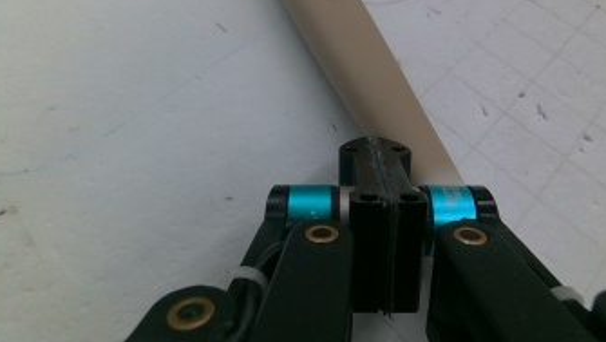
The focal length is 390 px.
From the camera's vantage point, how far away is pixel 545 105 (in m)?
0.130

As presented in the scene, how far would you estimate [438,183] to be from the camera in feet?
0.290

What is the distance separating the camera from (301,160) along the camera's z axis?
119 millimetres

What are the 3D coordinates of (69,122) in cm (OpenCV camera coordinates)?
(-7.0, -1.5, 12.3)

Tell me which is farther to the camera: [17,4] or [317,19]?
[17,4]

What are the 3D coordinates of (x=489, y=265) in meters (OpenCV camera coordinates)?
(0.029, 0.015, 0.060)

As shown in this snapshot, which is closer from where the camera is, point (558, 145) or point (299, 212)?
point (299, 212)

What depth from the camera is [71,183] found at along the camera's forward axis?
0.376ft

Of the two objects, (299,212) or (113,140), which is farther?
(113,140)

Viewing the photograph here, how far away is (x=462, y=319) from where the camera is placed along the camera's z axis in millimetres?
60

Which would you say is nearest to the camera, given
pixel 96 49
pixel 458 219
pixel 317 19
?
pixel 458 219

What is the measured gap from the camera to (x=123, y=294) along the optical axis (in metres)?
0.102

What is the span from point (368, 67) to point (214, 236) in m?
0.060

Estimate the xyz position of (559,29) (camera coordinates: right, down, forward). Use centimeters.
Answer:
(10.3, -5.7, 14.7)

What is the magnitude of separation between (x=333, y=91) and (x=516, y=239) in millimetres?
76

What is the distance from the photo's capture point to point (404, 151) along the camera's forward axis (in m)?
0.085

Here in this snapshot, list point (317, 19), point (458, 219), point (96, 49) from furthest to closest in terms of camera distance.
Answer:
1. point (96, 49)
2. point (317, 19)
3. point (458, 219)

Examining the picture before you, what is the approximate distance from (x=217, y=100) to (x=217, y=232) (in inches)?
1.73

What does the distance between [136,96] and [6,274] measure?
58 mm

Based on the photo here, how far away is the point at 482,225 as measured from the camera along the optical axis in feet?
0.234

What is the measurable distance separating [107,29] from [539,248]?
157mm

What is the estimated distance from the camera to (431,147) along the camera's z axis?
9.2cm

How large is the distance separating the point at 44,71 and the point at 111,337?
0.289ft
